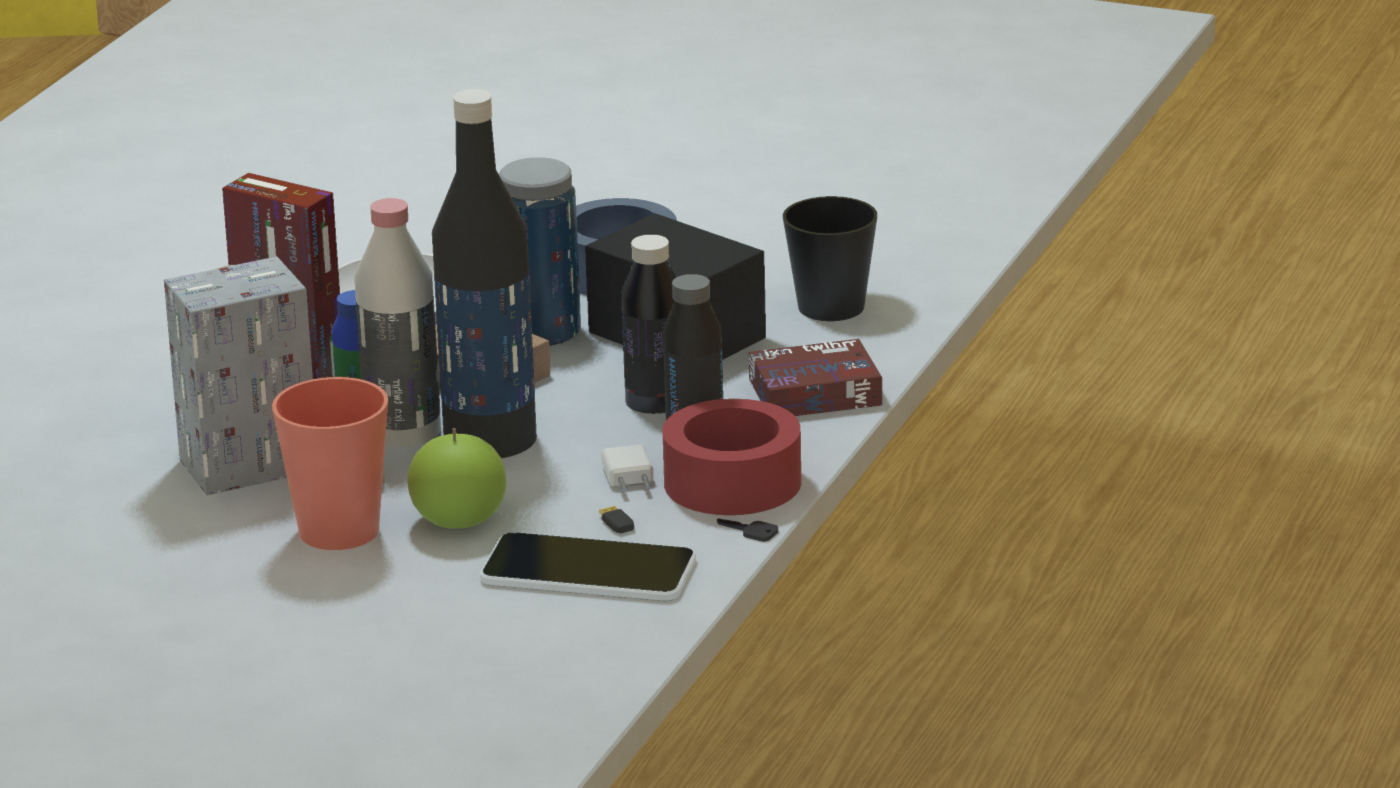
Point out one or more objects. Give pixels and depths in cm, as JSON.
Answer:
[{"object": "bottle", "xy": [483, 294], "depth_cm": 342.1}, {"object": "box", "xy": [816, 377], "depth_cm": 354.4}]

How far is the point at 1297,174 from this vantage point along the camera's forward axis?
5.730 metres

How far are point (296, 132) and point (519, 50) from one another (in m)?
0.284

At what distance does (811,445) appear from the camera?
3.494 m

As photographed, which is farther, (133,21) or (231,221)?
(133,21)

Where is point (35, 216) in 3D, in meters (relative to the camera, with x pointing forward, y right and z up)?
(3.946, -0.608, 0.162)

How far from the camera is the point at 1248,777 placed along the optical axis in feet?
14.336

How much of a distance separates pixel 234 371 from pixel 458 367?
0.593ft

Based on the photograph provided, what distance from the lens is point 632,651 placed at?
3.200m

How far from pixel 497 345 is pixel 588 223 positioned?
0.393 metres

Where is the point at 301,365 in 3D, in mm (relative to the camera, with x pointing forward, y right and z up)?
(3430, -317, 23)

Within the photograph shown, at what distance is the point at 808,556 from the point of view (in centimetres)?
481.3

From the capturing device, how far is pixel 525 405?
11.426 feet

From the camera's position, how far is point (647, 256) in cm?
350.0

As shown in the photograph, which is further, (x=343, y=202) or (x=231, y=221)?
(x=343, y=202)

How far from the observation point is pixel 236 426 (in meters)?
3.428

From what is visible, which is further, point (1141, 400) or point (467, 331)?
point (1141, 400)

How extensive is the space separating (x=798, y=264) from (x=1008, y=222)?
27.7 cm
